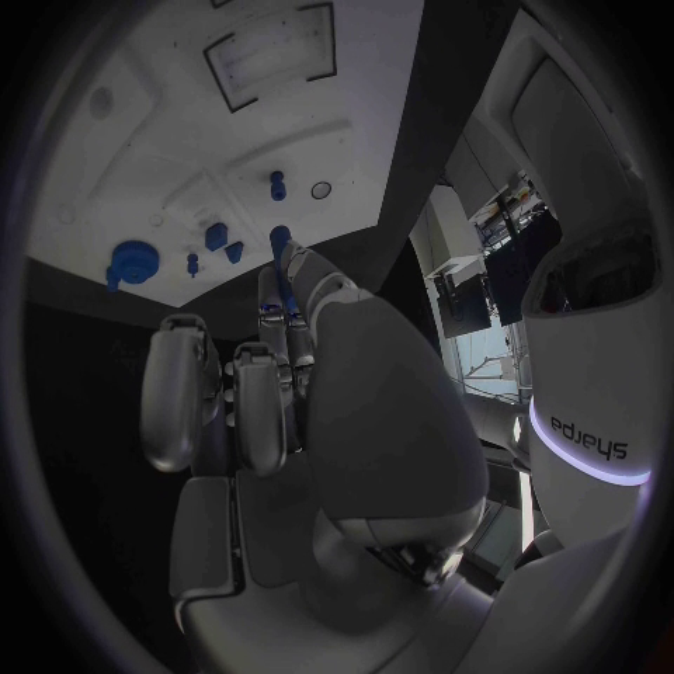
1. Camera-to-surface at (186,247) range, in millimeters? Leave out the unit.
174
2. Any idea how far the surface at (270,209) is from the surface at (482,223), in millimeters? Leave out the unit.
1259
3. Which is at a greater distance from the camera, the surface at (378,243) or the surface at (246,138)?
surface at (378,243)
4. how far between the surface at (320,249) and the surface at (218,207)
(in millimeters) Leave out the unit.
178
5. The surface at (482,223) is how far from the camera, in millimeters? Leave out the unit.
851
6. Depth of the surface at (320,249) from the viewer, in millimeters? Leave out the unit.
300
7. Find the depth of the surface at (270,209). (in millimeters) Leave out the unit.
181
